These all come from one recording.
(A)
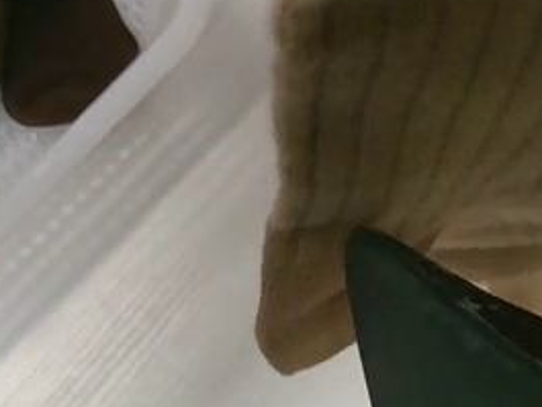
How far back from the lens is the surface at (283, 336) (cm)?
18.9 cm.
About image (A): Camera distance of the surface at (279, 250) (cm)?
15.3 cm.
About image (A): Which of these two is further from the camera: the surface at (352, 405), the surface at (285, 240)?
The surface at (352, 405).
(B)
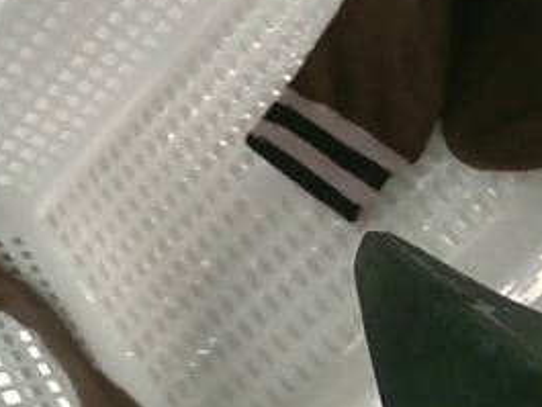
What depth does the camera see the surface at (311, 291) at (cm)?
39.4 cm.
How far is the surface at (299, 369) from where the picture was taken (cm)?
39.2 cm.
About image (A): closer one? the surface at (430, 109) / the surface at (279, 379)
The surface at (430, 109).
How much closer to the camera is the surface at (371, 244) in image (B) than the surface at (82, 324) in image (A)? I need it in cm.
26.4 cm.
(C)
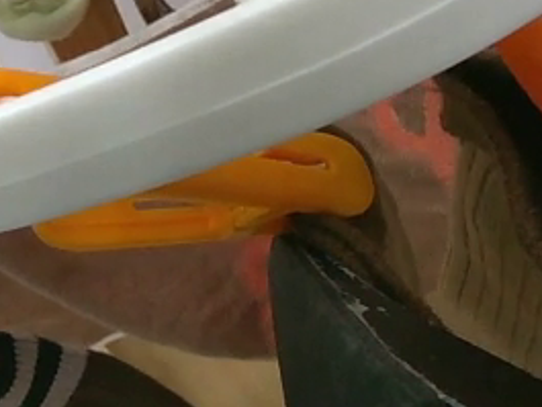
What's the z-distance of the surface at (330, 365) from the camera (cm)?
11.0 cm.
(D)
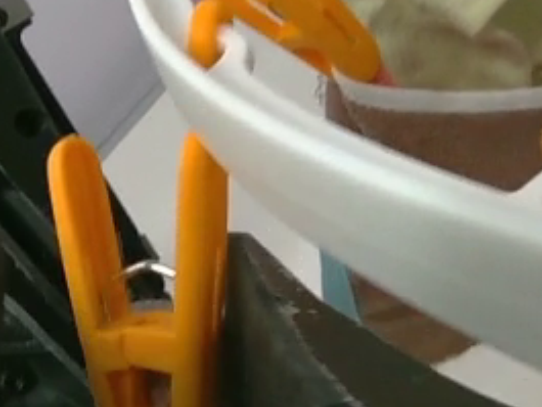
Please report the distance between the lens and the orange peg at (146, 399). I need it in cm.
13.7 cm.
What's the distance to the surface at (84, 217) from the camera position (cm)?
12.5 cm.
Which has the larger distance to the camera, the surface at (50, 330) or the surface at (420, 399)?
The surface at (50, 330).
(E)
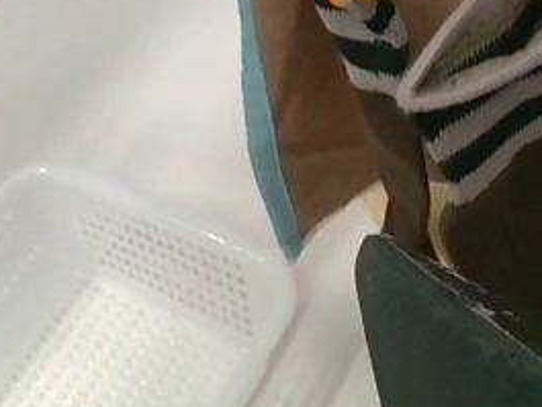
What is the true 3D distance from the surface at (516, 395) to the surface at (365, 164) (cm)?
34.6 cm.
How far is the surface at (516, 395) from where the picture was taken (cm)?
9.7 cm.
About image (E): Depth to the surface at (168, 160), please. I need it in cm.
72.6 cm.
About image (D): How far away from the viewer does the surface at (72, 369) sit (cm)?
16.1 cm.
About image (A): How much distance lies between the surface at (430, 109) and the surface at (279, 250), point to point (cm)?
4.3 cm.
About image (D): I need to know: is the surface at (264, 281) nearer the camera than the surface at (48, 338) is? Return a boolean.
True
